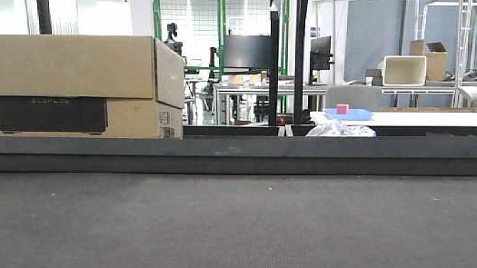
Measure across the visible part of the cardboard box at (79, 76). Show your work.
True size: about 20.8 cm
Opposite edges: (79, 35), (79, 135)
Size in pixels = 135 - 35 = 100 px
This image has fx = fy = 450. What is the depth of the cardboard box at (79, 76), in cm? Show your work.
Distance from the camera = focal length * true size / size in pixels = 450 * 20.8 / 100 = 93.6 cm
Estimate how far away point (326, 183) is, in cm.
90.6
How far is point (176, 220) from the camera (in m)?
0.706
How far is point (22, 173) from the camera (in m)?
0.980
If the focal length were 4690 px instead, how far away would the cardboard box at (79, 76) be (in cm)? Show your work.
Distance from the camera = focal length * true size / size in pixels = 4690 * 20.8 / 100 = 975.5 cm
